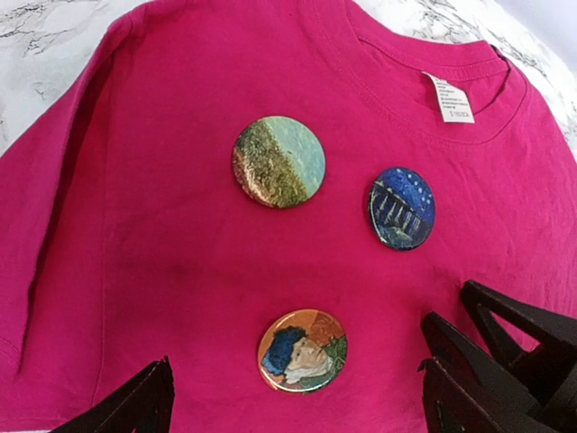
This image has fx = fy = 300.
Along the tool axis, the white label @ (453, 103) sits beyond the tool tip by 11.6 cm.
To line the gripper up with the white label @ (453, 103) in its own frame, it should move 9.8 cm to the right and 8.7 cm up.
